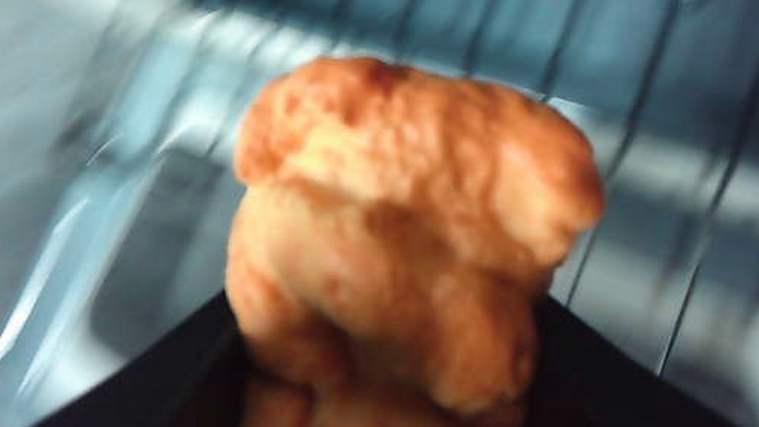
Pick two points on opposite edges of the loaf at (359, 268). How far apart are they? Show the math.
True span ~ 4.6 cm
Endpoints: (226, 268), (556, 268)
Apparent span = 556 - 226 = 330 px
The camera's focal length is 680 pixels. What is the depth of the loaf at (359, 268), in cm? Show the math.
Depth = focal length * true span / apparent span = 680 * 4.6 / 330 = 9.5 cm
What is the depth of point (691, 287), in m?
0.220
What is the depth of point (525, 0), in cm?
26.9
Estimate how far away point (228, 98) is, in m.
0.321
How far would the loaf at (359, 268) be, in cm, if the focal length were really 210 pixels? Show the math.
Depth = focal length * true span / apparent span = 210 * 4.6 / 330 = 2.9 cm
